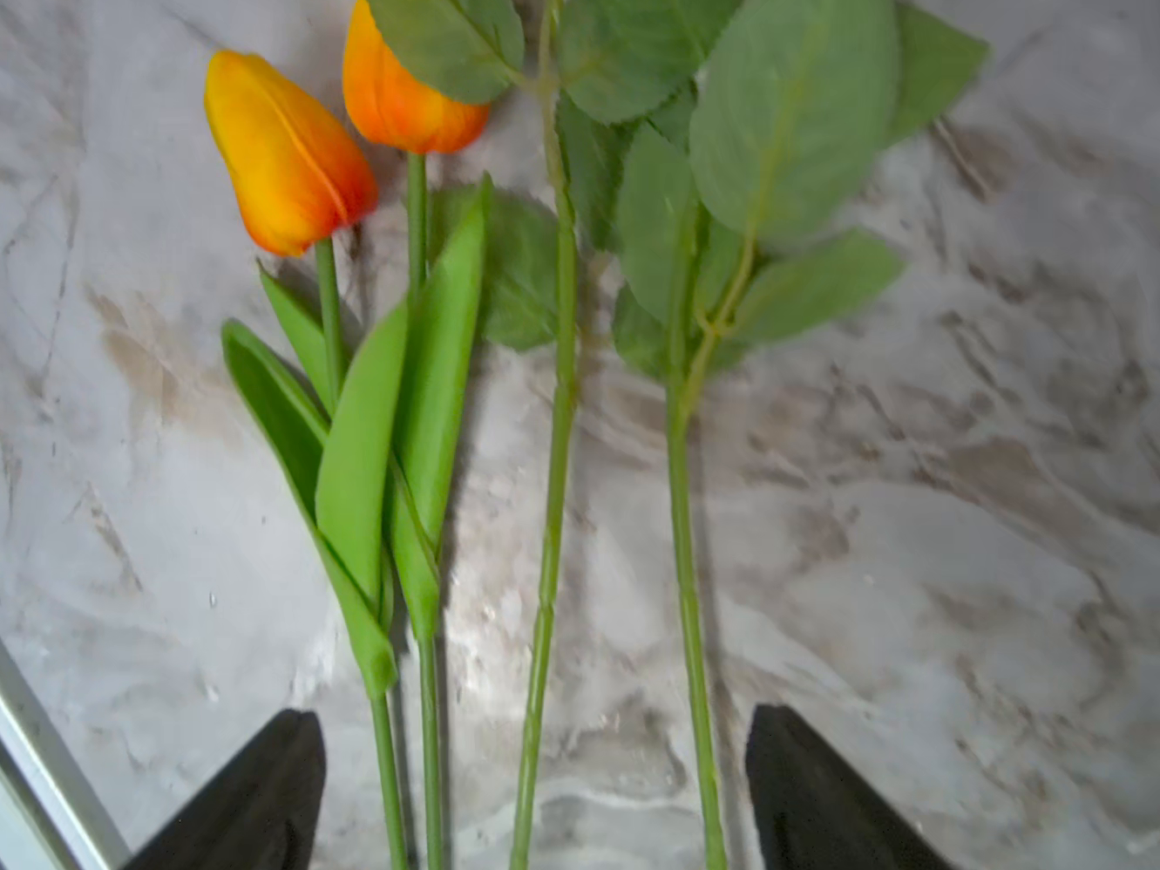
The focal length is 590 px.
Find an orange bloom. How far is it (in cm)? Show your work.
Position in the image: (303, 180)
Opposite edges: (228, 168), (332, 116)
Size in pixels = sqrt((332 - 228)**2 + (168 - 116)**2) = 116 px
Actual size ~ 2.7 cm
Depth = focal length * actual size / size in pixels = 590 * 2.7 / 116 = 13.7 cm
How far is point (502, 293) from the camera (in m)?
0.159
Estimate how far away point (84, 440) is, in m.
0.189
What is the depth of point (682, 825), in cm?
18.5
